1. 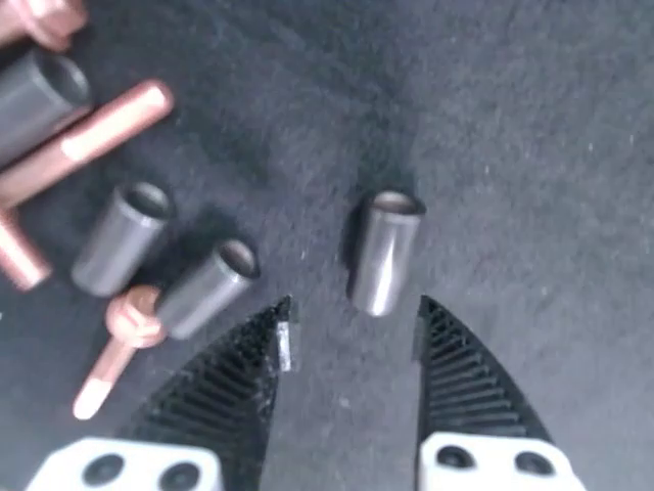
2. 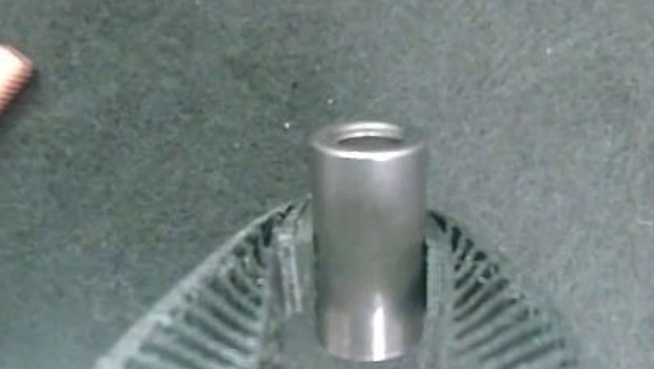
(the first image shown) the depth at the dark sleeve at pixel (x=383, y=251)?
Relative to the camera, the dark sleeve at pixel (x=383, y=251) sits at a depth of 138mm.
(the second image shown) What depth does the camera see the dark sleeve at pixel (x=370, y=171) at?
The dark sleeve at pixel (x=370, y=171) has a depth from the camera of 107mm.
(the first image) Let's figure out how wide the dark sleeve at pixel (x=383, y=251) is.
The dark sleeve at pixel (x=383, y=251) has a width of 17mm.
